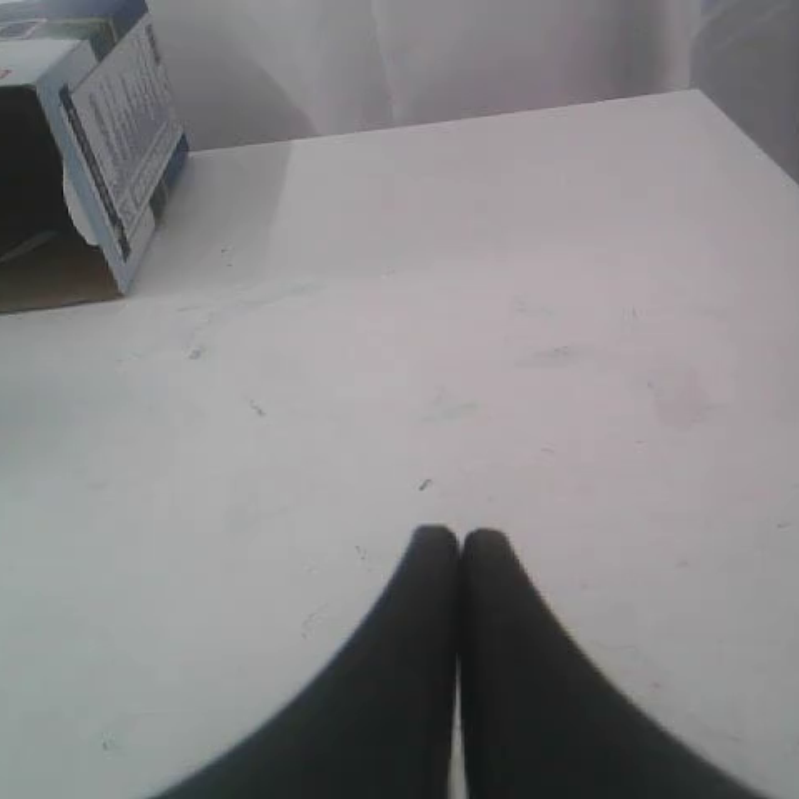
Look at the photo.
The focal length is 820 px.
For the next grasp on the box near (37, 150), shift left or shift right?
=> Left
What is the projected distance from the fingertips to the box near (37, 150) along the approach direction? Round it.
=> Roughly 35 centimetres
